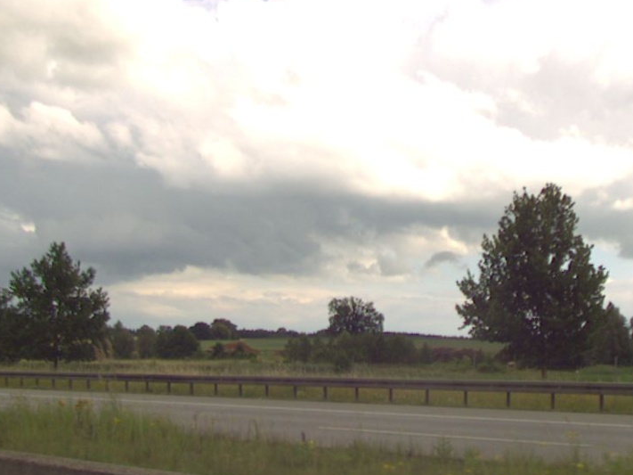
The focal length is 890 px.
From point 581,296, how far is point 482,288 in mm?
5213

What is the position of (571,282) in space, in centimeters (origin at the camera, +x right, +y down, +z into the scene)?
(998, 174, 3457)

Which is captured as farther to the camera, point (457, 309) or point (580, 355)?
point (457, 309)

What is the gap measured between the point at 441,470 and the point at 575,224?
26.5 m

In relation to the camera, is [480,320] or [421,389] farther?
[480,320]

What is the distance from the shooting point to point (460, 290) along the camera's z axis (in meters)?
38.1

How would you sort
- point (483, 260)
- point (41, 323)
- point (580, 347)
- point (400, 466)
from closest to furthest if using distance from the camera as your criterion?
1. point (400, 466)
2. point (580, 347)
3. point (483, 260)
4. point (41, 323)

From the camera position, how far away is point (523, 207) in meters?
36.9

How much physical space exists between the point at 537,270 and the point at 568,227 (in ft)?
9.20

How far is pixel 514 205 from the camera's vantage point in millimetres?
37436

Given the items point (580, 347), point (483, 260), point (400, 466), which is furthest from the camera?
point (483, 260)

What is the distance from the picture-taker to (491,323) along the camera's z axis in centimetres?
3456

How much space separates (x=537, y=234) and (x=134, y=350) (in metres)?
31.7

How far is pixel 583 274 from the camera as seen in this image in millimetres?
34697

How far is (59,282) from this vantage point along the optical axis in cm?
6136

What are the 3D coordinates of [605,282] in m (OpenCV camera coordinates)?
(11.97, 1.81, 36.44)

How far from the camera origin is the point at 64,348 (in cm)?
6044

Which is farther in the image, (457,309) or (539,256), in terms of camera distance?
(457,309)

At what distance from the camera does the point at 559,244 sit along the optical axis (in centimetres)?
3700

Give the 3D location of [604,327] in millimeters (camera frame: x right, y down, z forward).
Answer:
(11819, 3567, 35867)

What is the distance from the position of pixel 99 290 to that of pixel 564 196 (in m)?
37.1

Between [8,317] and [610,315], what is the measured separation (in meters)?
41.4

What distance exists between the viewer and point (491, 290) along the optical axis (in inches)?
1457
